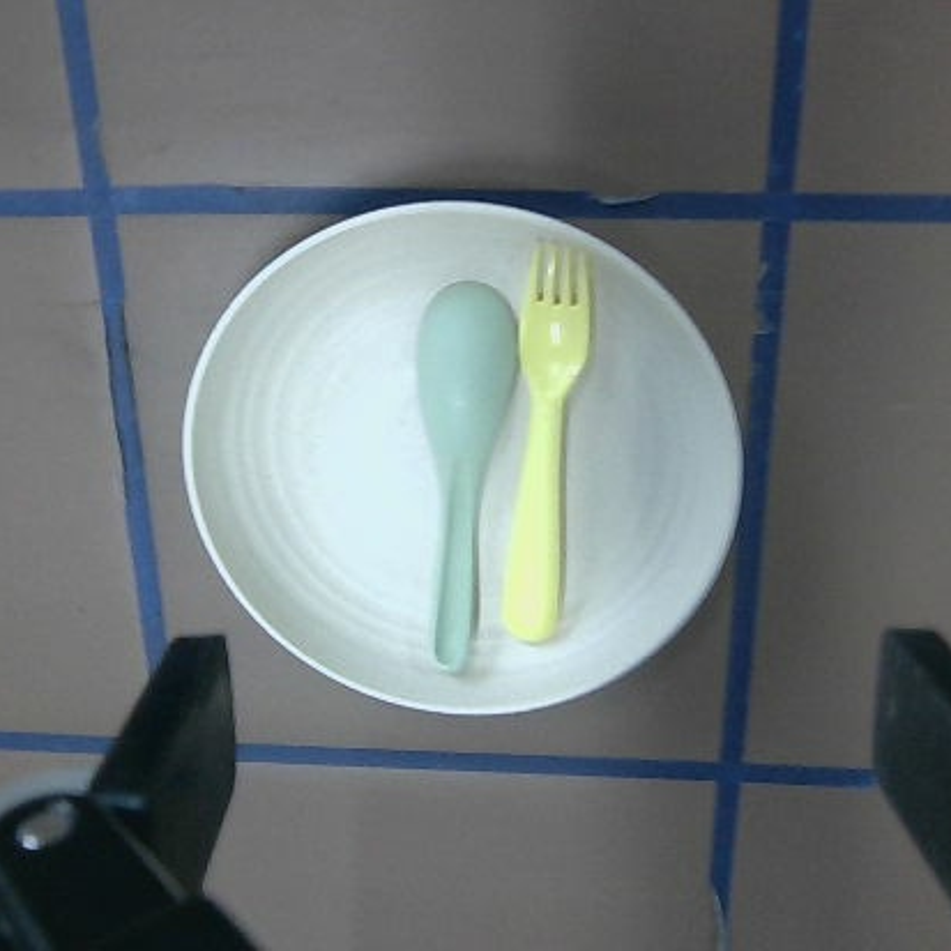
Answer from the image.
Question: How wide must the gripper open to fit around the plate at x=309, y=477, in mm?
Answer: approximately 200 millimeters

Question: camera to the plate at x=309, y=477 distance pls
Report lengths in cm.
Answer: approximately 41.9 centimeters

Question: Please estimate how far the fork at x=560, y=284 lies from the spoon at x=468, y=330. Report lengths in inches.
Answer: approximately 1.4 inches

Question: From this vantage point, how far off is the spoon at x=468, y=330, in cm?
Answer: approximately 38.5 centimeters

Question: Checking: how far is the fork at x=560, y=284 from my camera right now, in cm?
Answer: approximately 37.7 centimeters

